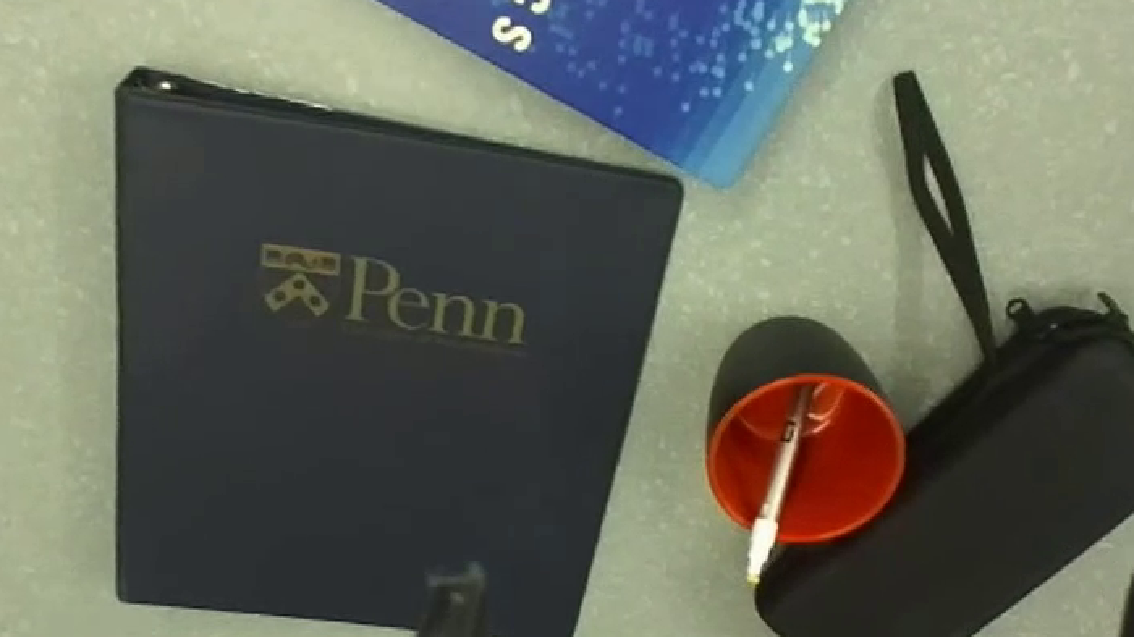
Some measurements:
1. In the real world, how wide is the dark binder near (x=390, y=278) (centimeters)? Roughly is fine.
Approx. 26 cm
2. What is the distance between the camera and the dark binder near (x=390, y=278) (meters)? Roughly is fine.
Approx. 0.58 m
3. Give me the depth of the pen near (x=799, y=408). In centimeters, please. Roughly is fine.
Approx. 57 cm
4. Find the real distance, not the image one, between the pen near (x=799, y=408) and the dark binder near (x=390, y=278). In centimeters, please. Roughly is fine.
Approx. 21 cm
